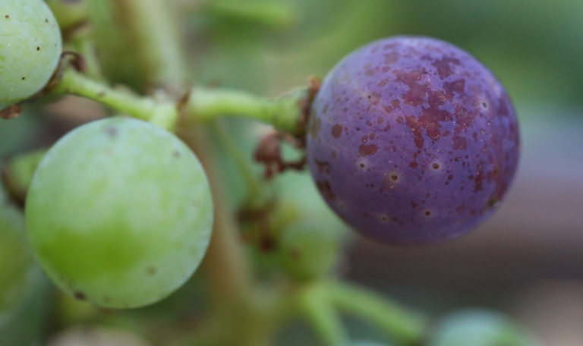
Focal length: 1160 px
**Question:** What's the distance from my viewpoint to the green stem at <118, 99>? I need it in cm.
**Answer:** 7.4 centimetres

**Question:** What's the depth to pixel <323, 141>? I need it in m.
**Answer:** 0.075 metres

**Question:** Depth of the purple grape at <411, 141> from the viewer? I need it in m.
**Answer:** 0.072 metres

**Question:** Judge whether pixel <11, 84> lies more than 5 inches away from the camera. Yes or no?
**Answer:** No

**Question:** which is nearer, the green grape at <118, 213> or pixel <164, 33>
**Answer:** The green grape at <118, 213>

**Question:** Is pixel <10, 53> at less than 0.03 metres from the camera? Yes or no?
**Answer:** No

